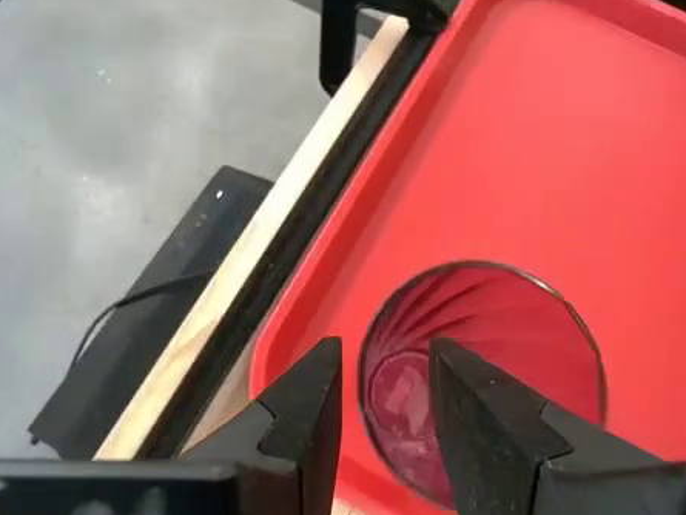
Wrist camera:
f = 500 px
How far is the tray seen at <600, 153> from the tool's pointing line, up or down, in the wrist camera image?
up by 12 mm
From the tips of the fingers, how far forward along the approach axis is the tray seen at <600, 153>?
roughly 299 mm
